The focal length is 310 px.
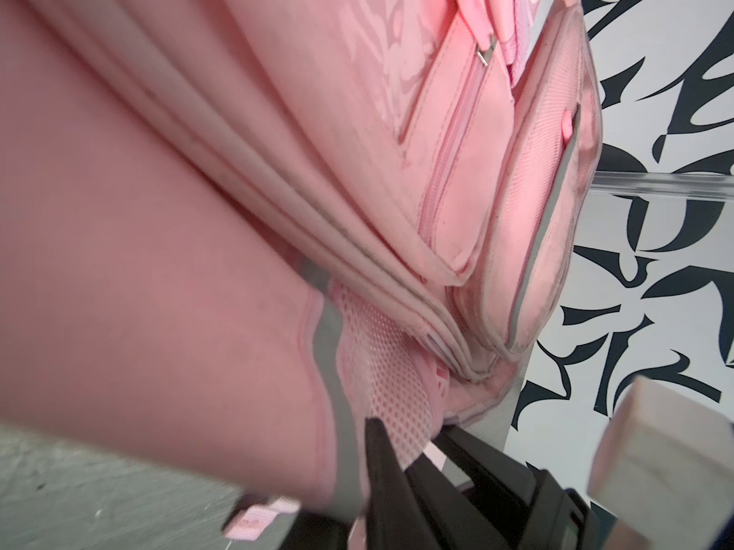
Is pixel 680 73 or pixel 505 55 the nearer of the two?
pixel 505 55

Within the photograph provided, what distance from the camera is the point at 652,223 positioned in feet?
2.278

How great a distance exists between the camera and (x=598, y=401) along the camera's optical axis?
695 mm

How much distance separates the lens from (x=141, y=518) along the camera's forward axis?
0.423ft

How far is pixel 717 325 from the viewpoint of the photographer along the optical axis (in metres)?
0.619

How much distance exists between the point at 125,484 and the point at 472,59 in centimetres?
22.1

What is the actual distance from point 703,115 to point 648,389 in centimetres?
67.9

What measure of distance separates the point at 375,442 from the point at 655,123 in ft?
2.447

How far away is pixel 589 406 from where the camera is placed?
0.702 meters

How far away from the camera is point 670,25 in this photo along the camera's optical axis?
39.7 centimetres

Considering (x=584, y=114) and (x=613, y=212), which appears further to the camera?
(x=613, y=212)

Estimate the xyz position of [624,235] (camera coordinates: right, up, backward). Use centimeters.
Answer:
(57.3, 8.3, -71.7)

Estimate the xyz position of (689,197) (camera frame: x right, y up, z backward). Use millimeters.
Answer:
(666, 150, -668)

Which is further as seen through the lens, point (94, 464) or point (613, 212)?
point (613, 212)

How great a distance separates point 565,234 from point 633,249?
0.650m

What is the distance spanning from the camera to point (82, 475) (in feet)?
0.355

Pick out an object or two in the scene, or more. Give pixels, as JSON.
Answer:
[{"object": "student bag", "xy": [332, 166]}]

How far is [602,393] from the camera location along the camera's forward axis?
69.4 centimetres
